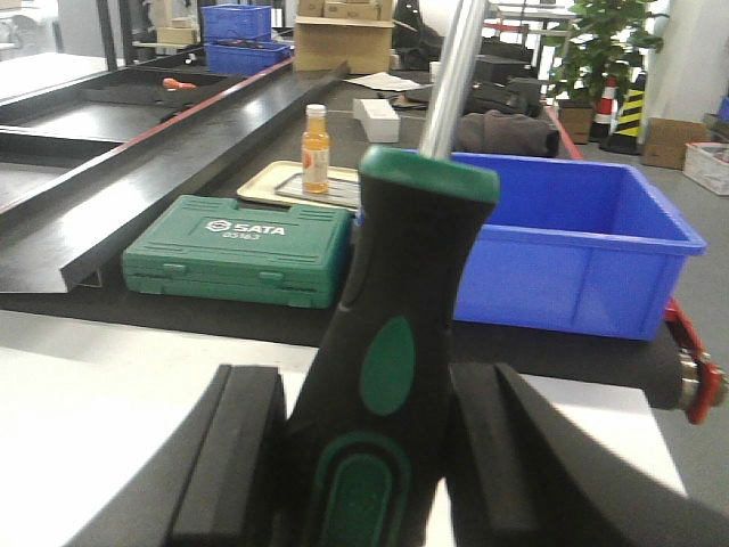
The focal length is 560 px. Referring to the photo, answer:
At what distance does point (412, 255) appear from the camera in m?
0.094

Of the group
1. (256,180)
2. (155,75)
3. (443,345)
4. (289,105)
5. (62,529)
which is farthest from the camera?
(155,75)

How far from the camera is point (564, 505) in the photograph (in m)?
0.075

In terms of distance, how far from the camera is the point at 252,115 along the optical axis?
1.876m

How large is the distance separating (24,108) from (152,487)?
2558mm

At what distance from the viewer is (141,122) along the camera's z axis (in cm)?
220.1

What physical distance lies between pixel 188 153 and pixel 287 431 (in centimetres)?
150.6

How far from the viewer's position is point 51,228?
3.558ft

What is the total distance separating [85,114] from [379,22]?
131.0cm

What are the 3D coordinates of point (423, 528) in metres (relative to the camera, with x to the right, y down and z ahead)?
(0.011, 0.052, 0.108)

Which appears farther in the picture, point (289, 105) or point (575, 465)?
point (289, 105)

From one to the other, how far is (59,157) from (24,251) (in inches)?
35.69

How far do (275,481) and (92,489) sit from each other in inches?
25.70

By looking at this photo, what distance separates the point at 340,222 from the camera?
1.018 meters

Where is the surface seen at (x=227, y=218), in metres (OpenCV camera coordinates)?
(-0.246, -0.068, 1.021)

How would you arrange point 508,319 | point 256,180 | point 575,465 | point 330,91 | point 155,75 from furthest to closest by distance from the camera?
point 155,75 > point 330,91 > point 256,180 > point 508,319 > point 575,465

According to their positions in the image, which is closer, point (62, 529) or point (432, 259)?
point (432, 259)

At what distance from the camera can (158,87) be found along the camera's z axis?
108.52 inches

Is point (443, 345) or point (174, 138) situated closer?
point (443, 345)

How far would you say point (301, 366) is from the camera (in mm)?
838

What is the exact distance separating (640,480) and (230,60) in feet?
10.742

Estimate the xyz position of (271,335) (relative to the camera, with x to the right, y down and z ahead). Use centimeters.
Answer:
(-14.4, 12.6, 88.9)

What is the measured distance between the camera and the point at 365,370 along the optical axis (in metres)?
0.094
